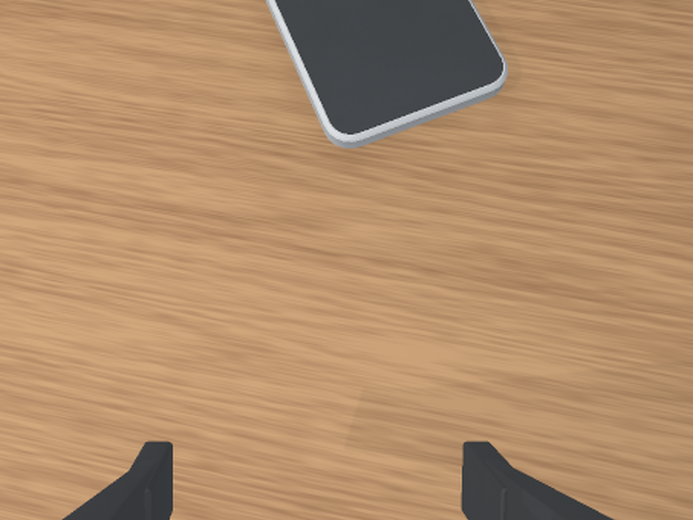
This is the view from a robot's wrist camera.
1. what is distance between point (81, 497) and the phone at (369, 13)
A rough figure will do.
19 cm
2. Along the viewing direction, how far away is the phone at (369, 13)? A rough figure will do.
24 cm
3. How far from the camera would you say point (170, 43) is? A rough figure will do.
25 cm
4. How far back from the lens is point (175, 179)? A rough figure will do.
23 cm
